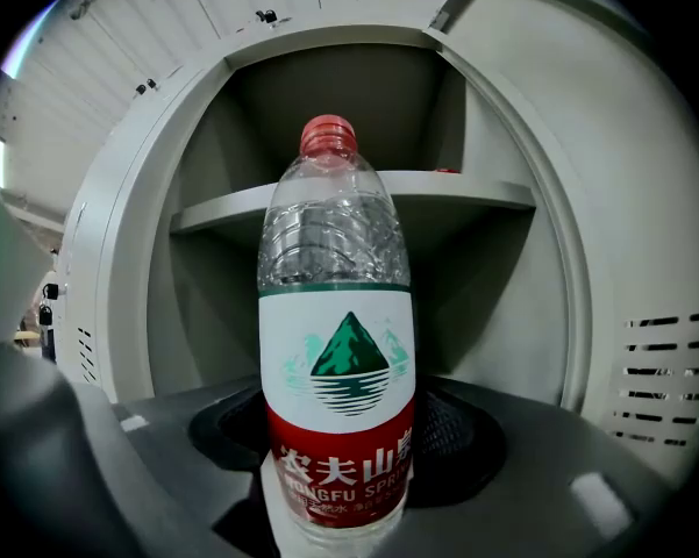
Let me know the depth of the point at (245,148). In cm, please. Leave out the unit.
20.9
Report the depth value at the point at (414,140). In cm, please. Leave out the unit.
27.9
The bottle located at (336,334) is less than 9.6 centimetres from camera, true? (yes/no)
yes
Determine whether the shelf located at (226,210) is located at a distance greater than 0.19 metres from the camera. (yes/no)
no
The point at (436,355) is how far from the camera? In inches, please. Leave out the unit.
11.6
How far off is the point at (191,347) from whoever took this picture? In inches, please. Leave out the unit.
4.6
